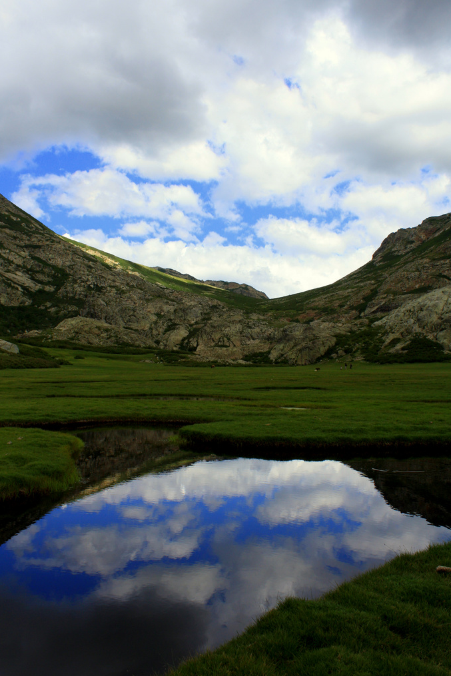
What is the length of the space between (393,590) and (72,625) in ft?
29.6

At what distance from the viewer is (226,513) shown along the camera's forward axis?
18.7 metres

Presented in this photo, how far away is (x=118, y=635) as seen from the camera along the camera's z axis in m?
10.2

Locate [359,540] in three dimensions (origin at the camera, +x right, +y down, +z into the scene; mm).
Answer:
(5544, 8459, 15700)

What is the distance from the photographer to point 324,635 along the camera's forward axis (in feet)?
28.2

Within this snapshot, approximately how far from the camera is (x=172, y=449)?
31090 millimetres

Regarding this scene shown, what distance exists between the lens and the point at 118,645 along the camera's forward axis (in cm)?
987

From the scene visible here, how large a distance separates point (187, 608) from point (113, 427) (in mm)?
29999

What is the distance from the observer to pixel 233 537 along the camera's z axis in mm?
15849

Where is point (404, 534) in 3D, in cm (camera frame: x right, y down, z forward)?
(768, 850, 1624)

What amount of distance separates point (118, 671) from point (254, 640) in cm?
331

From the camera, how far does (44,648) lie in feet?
32.1

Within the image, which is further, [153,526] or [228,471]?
[228,471]

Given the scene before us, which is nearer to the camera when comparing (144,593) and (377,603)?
(377,603)

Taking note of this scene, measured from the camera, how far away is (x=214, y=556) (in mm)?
14228

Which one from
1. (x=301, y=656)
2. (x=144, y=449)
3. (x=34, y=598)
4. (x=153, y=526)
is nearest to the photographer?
(x=301, y=656)

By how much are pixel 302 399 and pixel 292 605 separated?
45945mm

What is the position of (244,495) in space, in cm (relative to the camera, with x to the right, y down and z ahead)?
(104, 888, 2119)

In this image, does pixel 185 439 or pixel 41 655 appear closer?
pixel 41 655

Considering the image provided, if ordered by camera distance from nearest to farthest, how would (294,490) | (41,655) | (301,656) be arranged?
(301,656) → (41,655) → (294,490)

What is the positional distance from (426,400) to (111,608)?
170ft

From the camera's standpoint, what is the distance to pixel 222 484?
75.5 ft

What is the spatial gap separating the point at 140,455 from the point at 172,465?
13.6ft
